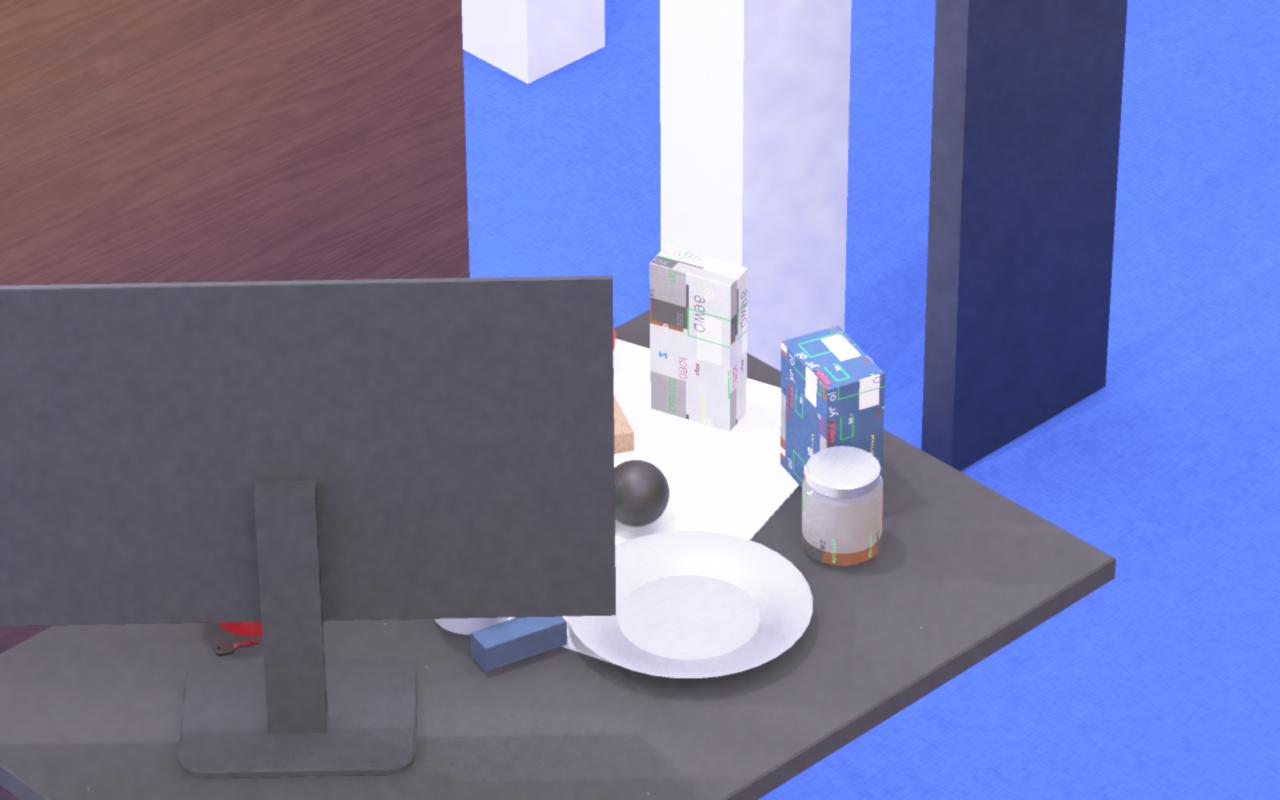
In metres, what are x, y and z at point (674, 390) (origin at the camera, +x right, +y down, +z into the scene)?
(0.035, -0.010, 5.026)

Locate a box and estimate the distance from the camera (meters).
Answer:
[828,399], 4.821 meters

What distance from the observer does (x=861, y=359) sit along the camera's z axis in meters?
4.86

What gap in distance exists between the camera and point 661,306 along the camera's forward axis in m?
4.98

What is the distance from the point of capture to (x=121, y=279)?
5.09 m

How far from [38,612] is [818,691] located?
29.04 inches

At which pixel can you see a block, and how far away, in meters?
(517, 640), 4.687 meters

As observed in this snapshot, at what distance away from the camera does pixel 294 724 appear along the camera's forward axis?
4593 millimetres

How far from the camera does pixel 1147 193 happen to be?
22.451 feet

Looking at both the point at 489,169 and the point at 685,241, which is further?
the point at 489,169

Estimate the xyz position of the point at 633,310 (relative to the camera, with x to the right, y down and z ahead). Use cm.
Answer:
(-0.9, -12.0, 660.4)

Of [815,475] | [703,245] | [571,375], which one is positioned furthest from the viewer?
[703,245]

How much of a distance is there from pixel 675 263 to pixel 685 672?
1.618ft

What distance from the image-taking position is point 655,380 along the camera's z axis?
16.506ft

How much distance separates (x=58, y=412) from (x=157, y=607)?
232 millimetres

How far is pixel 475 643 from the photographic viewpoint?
4.69 meters

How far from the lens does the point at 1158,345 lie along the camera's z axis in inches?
256.94

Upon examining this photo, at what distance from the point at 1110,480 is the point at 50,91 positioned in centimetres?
185.0

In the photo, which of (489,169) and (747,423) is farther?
(489,169)
